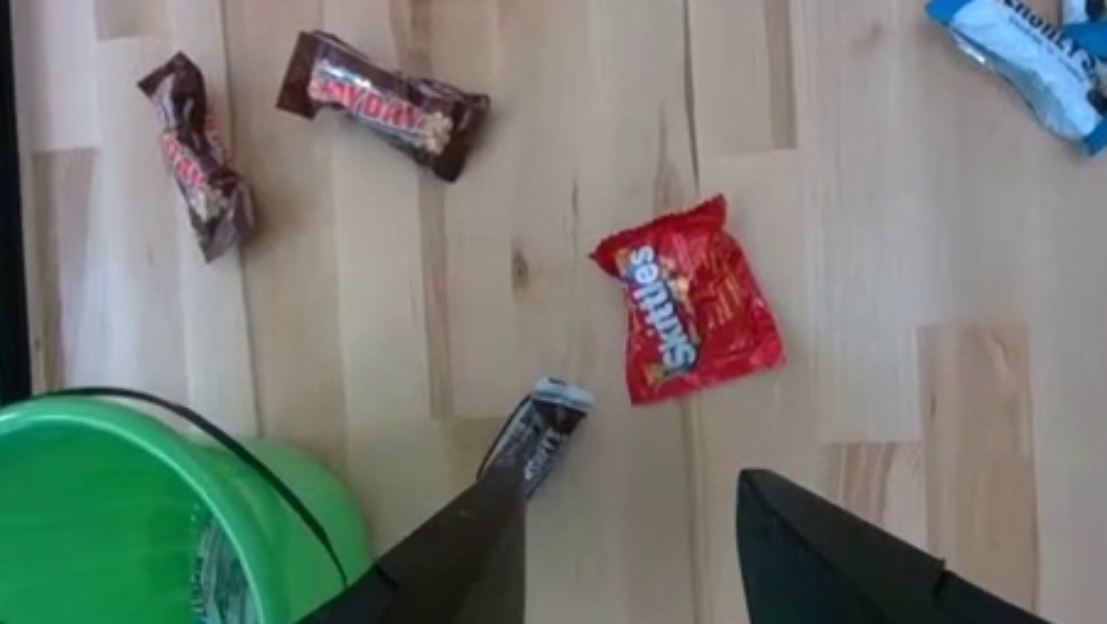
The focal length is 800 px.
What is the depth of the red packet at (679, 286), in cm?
34.9
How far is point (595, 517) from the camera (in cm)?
36.4
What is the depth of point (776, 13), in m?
0.34
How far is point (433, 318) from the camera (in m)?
0.38
